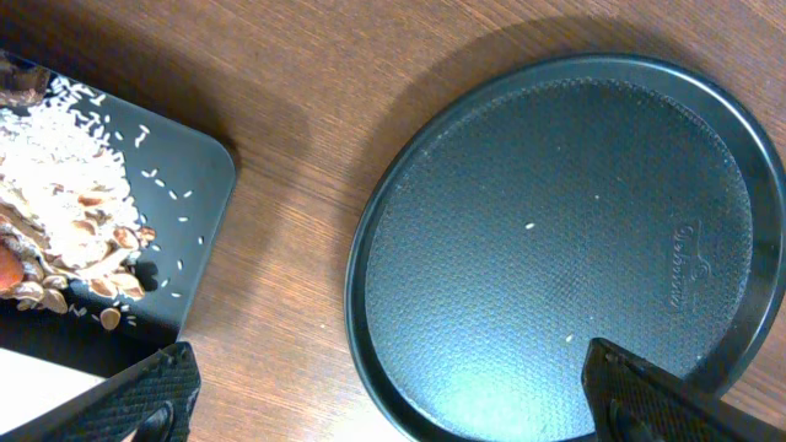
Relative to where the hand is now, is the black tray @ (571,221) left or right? Right.
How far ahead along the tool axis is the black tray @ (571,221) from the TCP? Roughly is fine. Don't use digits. Twenty-two centimetres.
